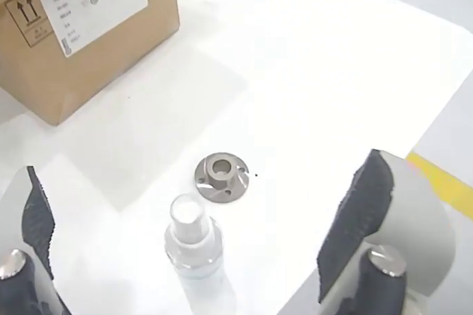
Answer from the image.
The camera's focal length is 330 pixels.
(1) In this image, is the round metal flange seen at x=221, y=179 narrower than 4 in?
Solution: yep
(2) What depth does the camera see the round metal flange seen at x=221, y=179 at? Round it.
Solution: Around 32 cm.
